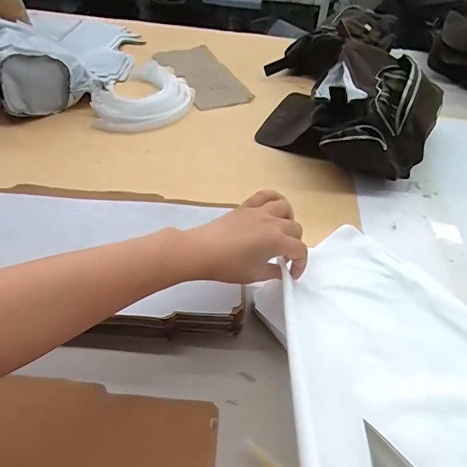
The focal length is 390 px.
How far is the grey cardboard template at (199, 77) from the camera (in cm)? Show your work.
Edges: (153, 55), (253, 97)
Real size ≈ 24.9 cm
Size in the image = √((253 - 153)² + (97 - 55)²) = 108 px
Depth = focal length × real size / size in the image = 390 × 24.9 / 108 = 89.9 cm
